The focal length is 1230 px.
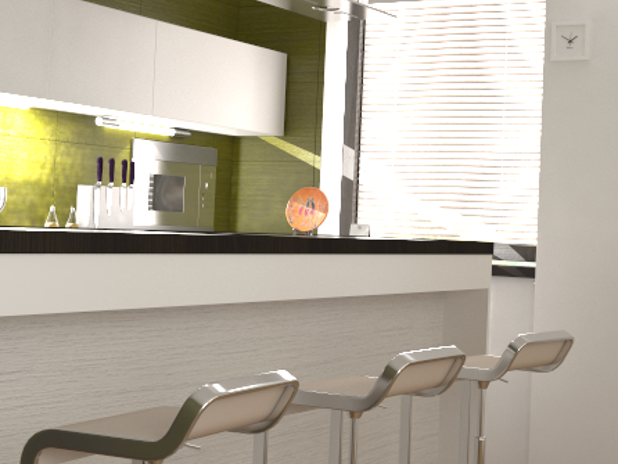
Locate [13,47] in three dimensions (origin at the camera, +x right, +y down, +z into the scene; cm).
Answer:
(-114, -72, 483)

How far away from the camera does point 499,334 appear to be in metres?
5.78

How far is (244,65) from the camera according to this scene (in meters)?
6.12

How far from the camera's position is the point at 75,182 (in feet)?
18.5

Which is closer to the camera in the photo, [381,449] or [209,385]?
[209,385]

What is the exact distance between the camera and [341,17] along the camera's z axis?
15.6ft

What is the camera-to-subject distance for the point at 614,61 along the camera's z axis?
5.38 meters

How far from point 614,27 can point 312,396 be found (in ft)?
9.45

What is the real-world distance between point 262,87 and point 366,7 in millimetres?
1792

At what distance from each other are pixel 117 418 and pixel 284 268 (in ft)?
3.95

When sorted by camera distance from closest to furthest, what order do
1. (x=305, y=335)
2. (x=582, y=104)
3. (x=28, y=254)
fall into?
(x=28, y=254)
(x=305, y=335)
(x=582, y=104)

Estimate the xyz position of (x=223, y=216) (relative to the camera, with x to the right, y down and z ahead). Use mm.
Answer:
(-450, -82, 6582)

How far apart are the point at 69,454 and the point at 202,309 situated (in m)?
1.15

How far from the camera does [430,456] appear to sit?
5163mm

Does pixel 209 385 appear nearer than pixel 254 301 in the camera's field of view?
Yes

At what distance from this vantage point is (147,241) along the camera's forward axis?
3.24 metres

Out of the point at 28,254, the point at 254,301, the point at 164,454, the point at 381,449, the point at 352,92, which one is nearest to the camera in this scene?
the point at 164,454

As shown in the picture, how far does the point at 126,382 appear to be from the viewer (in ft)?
11.5

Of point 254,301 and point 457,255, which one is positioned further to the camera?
point 457,255

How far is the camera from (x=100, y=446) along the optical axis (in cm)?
248

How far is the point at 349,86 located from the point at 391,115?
0.92 ft

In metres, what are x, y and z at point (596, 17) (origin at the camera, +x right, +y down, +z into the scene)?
(1.29, -0.97, 5.43)

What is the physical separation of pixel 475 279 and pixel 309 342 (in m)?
0.97
